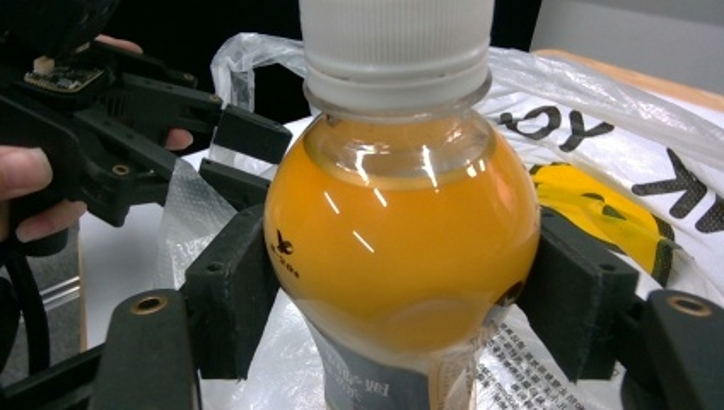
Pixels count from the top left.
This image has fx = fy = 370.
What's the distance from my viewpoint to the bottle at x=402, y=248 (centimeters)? 6.2 cm
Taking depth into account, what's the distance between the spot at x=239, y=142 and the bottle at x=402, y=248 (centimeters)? 17.8 cm
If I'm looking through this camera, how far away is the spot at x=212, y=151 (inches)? 8.6 in
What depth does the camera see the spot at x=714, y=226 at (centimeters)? 14.2 cm
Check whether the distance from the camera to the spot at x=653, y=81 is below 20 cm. no
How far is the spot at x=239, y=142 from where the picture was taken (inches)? 8.5 in
